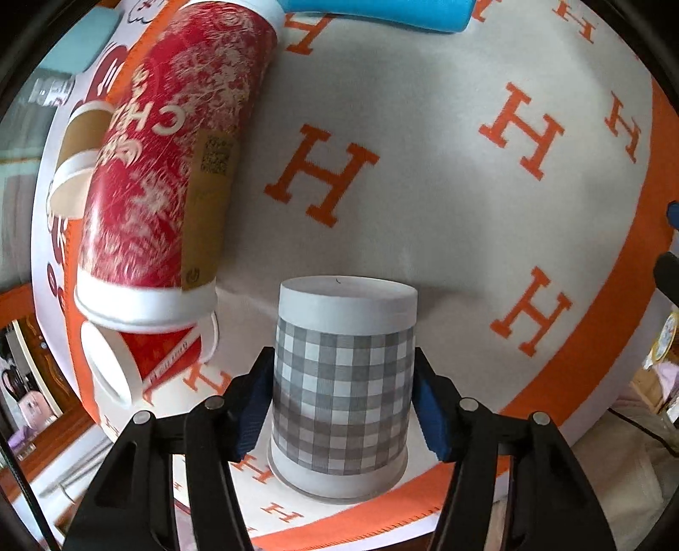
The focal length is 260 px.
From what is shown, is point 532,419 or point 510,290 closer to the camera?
point 532,419

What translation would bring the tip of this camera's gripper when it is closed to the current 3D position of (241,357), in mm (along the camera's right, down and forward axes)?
(-66, 13, 34)

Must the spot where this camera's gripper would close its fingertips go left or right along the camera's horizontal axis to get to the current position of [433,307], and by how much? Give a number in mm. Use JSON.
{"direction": "right", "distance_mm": 51}

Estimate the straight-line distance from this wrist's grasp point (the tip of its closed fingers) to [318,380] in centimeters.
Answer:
4.9

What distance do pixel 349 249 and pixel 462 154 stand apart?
0.255ft

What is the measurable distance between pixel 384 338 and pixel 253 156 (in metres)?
0.118

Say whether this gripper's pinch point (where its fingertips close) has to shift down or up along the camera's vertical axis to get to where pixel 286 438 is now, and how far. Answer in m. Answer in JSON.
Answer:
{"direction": "down", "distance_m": 0.024}

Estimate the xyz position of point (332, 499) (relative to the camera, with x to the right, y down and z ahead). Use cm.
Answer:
(-0.3, 8.6, 8.0)

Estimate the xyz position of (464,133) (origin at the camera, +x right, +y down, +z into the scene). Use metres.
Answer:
(0.064, -0.079, 0.105)

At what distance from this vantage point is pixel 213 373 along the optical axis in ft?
0.574

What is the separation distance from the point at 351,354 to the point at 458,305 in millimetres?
79

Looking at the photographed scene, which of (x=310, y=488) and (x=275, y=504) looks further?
(x=275, y=504)

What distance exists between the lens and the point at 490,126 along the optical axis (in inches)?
3.93

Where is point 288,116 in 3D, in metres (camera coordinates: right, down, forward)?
(-0.027, -0.093, 0.117)

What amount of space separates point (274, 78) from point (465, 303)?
0.550ft

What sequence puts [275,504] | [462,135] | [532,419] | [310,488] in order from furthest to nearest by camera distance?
[275,504] > [462,135] > [310,488] > [532,419]

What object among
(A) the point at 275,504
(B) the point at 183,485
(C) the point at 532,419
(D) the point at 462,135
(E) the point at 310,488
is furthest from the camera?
(B) the point at 183,485

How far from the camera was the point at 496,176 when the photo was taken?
10.7 cm

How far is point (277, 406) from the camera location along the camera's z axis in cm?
9.2

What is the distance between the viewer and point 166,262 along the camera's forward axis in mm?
86

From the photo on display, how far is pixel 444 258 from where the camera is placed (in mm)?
124

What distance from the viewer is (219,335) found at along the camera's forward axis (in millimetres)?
163

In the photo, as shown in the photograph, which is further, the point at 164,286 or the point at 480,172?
the point at 480,172

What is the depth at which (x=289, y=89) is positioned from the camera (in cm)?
11.2

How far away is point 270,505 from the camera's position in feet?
0.751

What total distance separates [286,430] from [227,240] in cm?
11.0

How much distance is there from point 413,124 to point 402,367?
0.371 ft
